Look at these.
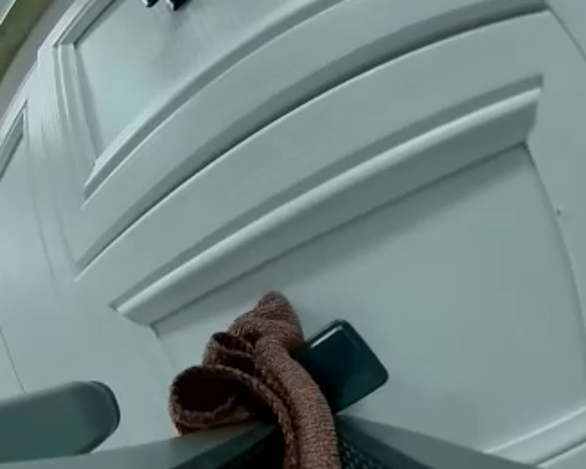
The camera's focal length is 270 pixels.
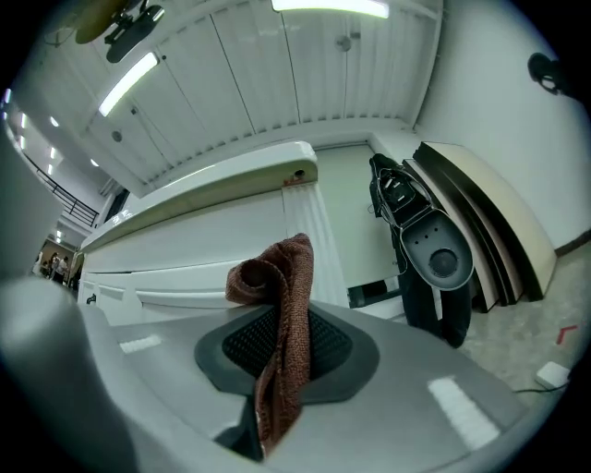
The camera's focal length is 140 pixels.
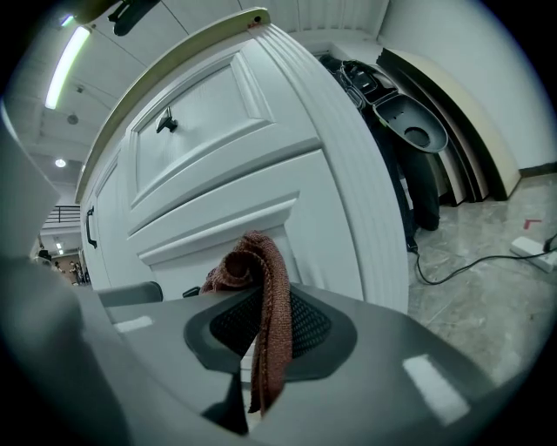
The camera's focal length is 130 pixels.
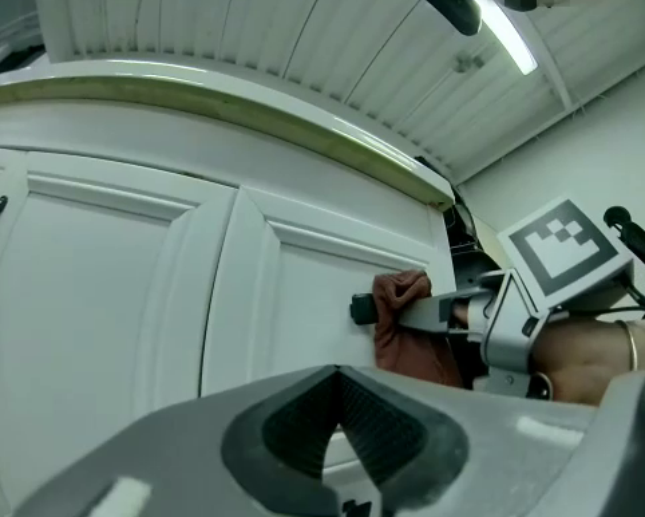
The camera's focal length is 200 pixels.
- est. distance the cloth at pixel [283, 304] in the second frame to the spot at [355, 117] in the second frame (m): 2.70
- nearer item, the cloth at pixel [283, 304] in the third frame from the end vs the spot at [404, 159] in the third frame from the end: cloth at pixel [283, 304] in the third frame from the end
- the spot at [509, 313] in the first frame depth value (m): 0.08
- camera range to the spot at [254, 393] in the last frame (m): 0.07
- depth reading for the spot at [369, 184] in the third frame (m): 0.10
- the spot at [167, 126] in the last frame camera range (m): 0.18
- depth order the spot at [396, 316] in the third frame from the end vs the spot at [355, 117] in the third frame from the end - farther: spot at [355, 117] in the third frame from the end
